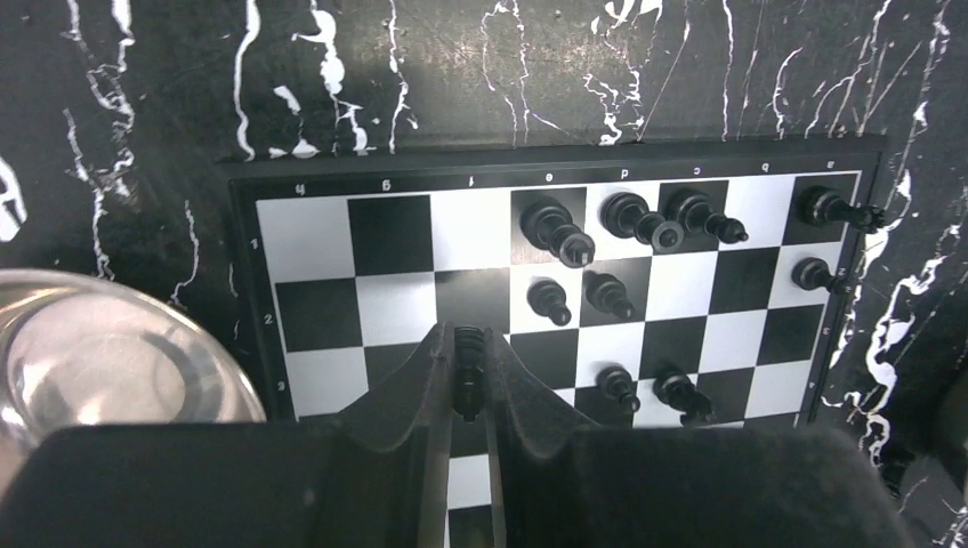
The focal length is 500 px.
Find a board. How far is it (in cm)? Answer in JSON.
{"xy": [388, 250], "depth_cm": 19.6}
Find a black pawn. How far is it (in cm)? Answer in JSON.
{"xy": [546, 293], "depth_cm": 20.6}
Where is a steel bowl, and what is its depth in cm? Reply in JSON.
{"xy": [112, 360], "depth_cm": 20.8}
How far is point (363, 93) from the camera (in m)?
0.190
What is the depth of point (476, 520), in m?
0.254
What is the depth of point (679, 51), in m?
0.203
